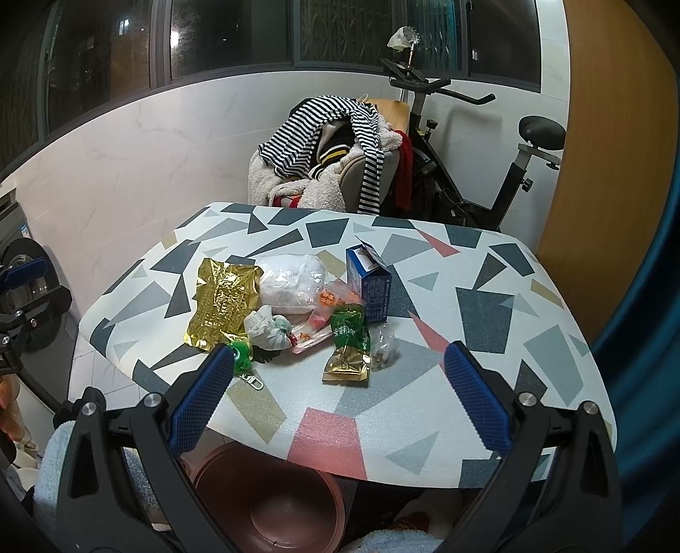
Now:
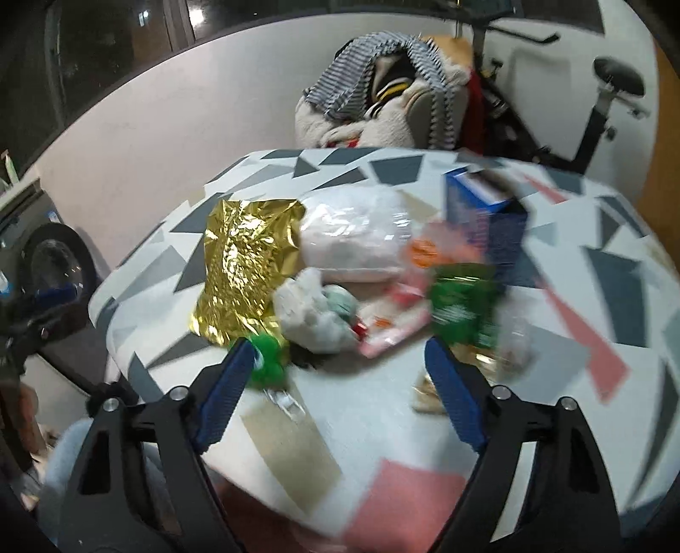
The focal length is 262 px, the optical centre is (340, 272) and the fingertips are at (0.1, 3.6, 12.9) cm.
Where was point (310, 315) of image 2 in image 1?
[267, 329]
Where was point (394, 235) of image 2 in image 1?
[312, 287]
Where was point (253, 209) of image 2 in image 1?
[233, 269]
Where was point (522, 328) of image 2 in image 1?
[388, 340]
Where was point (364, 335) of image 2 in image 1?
[295, 343]
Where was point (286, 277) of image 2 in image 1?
[251, 310]
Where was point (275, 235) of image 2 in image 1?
[246, 285]
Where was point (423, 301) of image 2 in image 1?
[327, 324]
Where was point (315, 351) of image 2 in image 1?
[269, 349]
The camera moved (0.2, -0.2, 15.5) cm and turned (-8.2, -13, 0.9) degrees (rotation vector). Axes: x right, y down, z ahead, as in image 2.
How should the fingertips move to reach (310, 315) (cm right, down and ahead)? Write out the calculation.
Match in image 1: (267, 329)
Lens distortion: too large to triangulate
Depth by eye ~ 15.9 cm
Right of the camera = (x - centre x) * depth / focal length = (310 - 340) * 15.9 / 262 = -1.8 cm
Down from the camera = (y - centre y) * depth / focal length = (315 - 272) * 15.9 / 262 = 2.6 cm
Offset = (right, down, depth) - fingertips = (-1.8, 2.6, 15.9) - (0.1, 3.6, 12.9) = (-1.9, -1.0, 3.0) cm
Would closing now pinch that exact spot? no
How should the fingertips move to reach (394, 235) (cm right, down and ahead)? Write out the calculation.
Match in image 1: (312, 287)
Lens distortion: small
Without the rotation = (312, 287) rotated by (8.2, 13, -0.9) degrees = (372, 249)
Parallax in x = 372 - 394 = -22 px
Pixels from centre = 372 - 340 = 32 px
Depth = (focal length * move right - pixels from centre * move ahead) / parallax = (262 * 0.2 - 32 * 15.5) / (-22) = (52.4 - 496) / (-22) = -443.6 / (-22) = 20.2 cm
Right of the camera ~ 4.2 cm
Down from the camera ~ -3.0 cm
Offset = (right, down, depth) - fingertips = (4.2, -3.0, 20.2) - (0.1, 3.6, 12.9) = (4.1, -6.6, 7.3) cm
Would closing now pinch that exact spot? no
